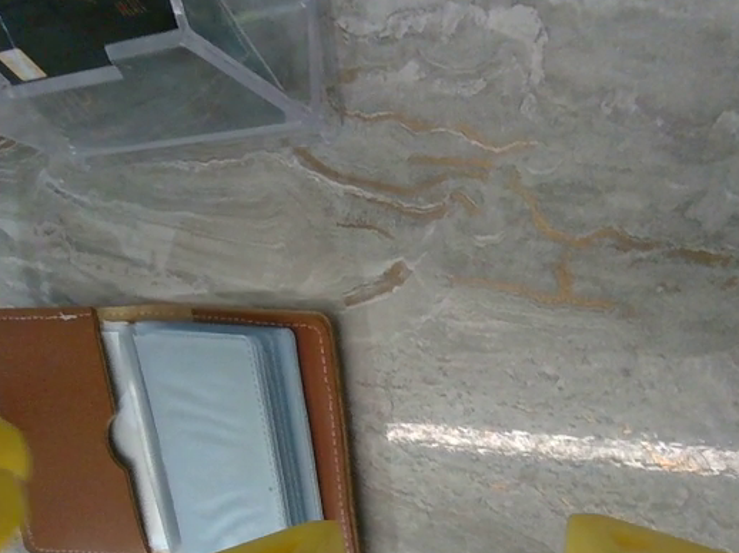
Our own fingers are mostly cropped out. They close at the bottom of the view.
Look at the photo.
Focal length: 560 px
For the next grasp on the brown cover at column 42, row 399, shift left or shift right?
Looks like left.
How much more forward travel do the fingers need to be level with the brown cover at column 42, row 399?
Roughly 11.4 cm ahead of the tips.
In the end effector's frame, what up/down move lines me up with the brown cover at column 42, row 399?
The gripper should go 4.3 cm down.
